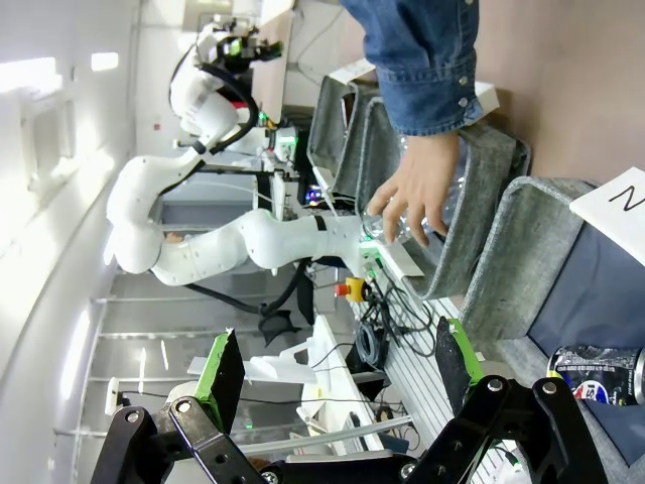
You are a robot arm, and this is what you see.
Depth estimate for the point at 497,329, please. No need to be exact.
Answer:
roughly 0.4 metres
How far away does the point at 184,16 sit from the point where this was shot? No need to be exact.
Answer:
roughly 4.2 metres
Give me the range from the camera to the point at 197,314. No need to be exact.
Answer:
roughly 3.9 metres
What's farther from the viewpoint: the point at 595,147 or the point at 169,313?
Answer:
the point at 169,313
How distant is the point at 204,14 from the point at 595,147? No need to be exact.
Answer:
roughly 5.5 metres
